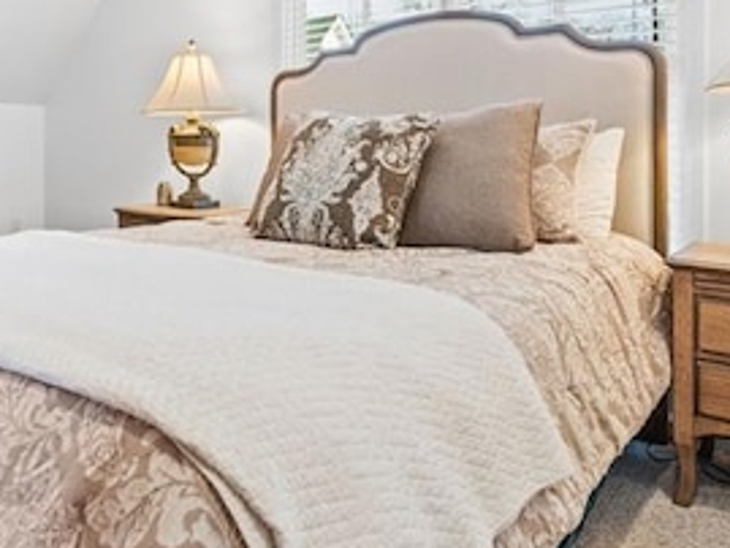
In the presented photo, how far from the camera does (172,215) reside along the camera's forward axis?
3.30 meters

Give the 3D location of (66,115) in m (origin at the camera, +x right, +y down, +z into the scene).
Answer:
(-1.91, -1.00, 4.46)

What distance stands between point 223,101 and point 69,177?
63.0 inches

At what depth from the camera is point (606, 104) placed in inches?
103

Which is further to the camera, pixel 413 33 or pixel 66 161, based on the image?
pixel 66 161

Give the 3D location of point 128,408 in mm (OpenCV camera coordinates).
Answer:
(-299, 165, 940)

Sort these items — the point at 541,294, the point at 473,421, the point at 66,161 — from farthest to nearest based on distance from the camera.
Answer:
the point at 66,161, the point at 541,294, the point at 473,421

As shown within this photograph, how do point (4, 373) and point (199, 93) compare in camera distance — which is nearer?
point (4, 373)

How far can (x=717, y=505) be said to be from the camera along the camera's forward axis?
2.33 meters

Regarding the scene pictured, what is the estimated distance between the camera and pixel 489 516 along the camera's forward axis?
1197 mm

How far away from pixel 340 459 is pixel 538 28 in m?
2.17

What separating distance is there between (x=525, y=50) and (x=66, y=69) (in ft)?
9.85

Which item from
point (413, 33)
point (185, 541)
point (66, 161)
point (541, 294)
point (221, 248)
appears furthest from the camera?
point (66, 161)

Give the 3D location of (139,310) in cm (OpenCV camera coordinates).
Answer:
(-39, 6, 125)

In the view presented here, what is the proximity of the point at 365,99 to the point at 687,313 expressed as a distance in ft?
4.68

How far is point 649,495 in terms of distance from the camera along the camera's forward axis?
2.37 m

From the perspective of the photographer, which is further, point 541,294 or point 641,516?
point 641,516

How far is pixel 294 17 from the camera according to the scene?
341 centimetres

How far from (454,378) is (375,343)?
5.5 inches

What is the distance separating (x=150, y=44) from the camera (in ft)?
13.0

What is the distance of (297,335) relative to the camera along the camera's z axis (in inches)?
46.3

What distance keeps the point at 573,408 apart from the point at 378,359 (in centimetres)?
63

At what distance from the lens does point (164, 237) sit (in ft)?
7.59
